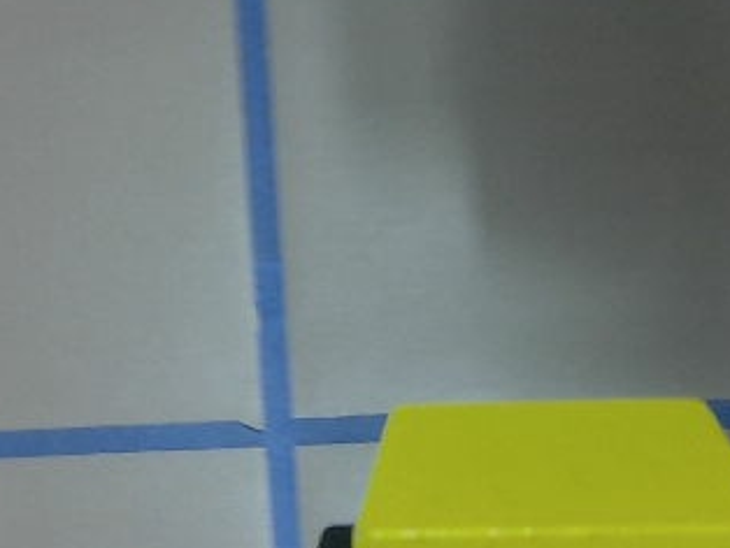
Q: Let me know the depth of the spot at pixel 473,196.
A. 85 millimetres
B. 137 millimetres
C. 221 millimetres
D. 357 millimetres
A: D.
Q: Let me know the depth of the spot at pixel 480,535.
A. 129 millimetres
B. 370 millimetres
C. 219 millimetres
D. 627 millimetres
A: A.
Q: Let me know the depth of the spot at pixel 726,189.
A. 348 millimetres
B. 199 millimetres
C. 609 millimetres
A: A.
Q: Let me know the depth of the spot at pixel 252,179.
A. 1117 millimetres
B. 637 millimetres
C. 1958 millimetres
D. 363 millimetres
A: D.
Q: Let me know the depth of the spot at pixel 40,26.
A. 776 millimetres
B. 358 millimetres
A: B.
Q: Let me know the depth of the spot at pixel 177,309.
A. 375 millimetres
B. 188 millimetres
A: A.
